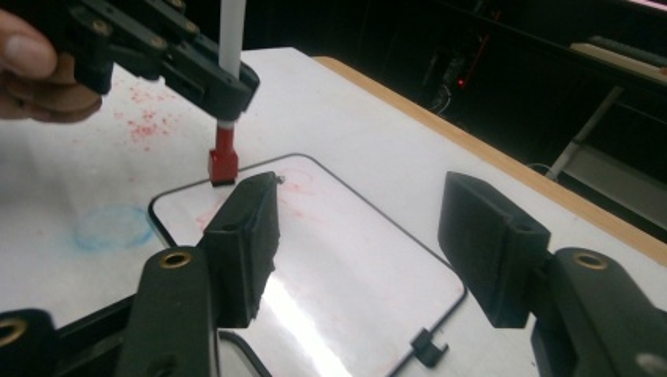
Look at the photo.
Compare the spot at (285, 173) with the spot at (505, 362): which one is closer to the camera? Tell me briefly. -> It looks like the spot at (505, 362) is nearer.
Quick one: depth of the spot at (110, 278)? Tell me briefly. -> It's roughly 205 mm from the lens.
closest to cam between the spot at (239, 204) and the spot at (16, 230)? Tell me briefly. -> It looks like the spot at (239, 204) is nearer.
